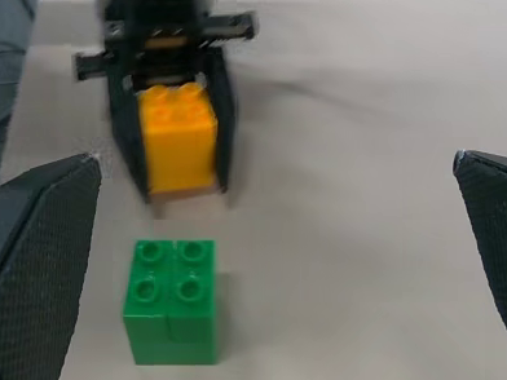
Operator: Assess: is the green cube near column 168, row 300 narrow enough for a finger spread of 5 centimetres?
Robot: Yes
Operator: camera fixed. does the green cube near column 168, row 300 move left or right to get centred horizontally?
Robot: Right
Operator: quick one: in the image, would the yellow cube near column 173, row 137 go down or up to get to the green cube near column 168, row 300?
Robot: Down
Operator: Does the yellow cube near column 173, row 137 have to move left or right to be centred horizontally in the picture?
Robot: Right
